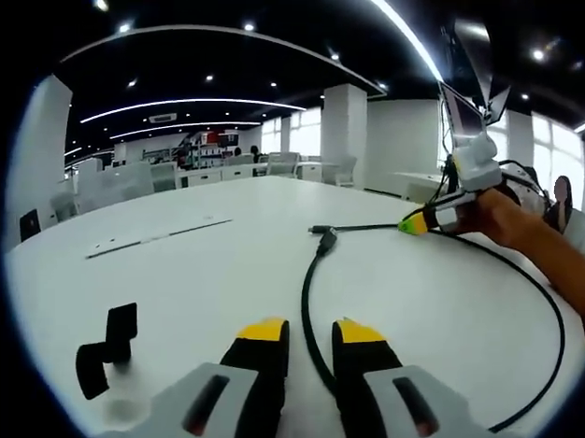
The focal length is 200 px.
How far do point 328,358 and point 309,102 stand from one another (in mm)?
6427

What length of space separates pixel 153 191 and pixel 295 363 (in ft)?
3.449

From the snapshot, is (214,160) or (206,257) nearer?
(206,257)

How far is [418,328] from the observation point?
107 millimetres

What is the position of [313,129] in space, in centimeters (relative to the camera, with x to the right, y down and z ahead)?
(61.6, -279.2, 568.5)

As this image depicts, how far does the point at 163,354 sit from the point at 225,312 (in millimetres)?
63

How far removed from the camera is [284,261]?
21.2cm

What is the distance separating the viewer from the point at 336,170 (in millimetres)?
3299

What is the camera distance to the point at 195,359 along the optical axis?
0.090 m

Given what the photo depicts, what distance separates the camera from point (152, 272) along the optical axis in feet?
0.591

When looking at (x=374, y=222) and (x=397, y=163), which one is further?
(x=397, y=163)

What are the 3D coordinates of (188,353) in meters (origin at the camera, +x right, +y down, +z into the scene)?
(-0.070, 0.086, 0.093)

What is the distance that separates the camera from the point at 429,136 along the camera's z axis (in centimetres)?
350.7

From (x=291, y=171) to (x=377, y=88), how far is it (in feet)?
10.505

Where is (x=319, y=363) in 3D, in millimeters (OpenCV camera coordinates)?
(14, 81, 89)

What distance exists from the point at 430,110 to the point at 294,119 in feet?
13.587

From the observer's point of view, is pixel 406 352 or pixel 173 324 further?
pixel 173 324

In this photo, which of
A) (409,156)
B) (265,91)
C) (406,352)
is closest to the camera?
(406,352)

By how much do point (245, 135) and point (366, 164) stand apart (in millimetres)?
4134

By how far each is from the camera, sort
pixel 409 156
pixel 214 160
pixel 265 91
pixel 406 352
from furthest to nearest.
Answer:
pixel 214 160 → pixel 265 91 → pixel 409 156 → pixel 406 352

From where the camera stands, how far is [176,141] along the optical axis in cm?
576.0

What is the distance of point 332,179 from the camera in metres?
3.322

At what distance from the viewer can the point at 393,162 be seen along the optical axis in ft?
14.598
